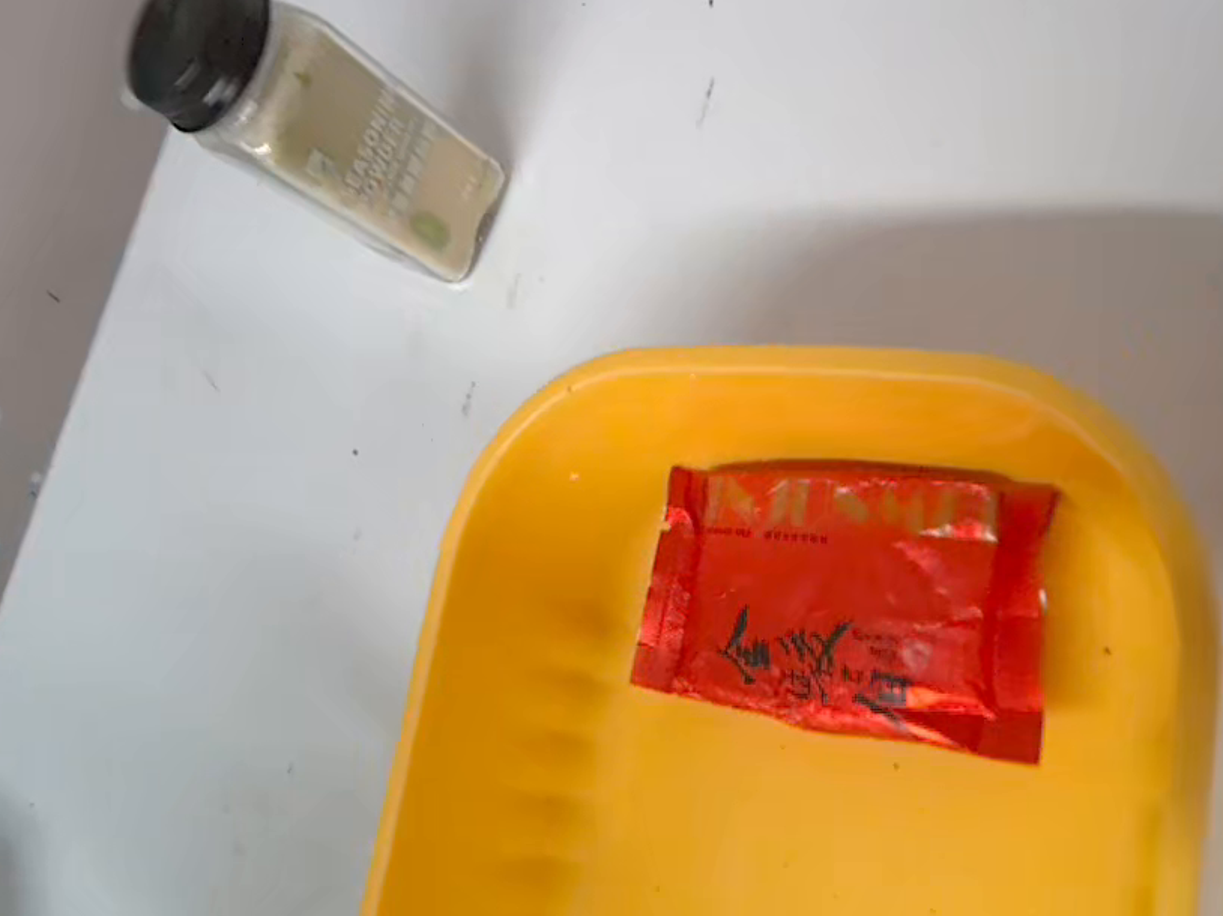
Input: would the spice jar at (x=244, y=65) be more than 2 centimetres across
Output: yes
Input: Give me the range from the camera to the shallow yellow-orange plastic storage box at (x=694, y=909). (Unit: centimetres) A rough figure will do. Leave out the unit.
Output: 25
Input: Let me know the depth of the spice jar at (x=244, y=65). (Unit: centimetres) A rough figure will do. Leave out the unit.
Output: 26
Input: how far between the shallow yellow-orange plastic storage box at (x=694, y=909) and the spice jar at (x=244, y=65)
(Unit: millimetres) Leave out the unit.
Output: 232
